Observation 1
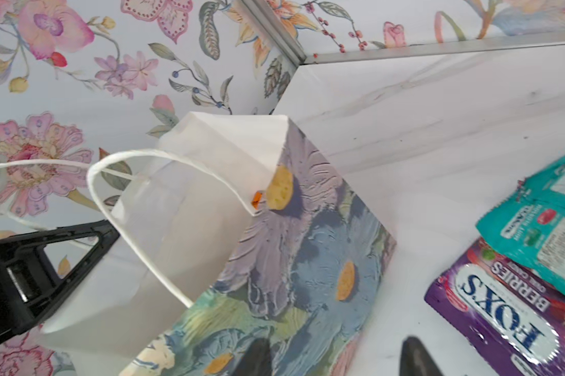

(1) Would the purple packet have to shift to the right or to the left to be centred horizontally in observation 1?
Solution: left
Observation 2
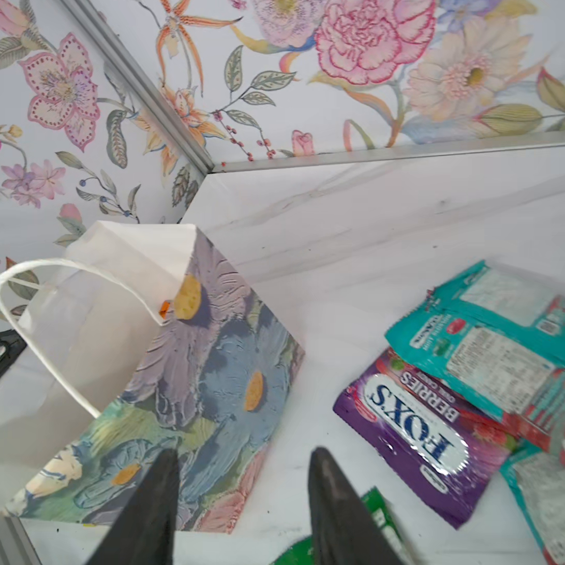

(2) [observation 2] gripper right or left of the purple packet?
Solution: left
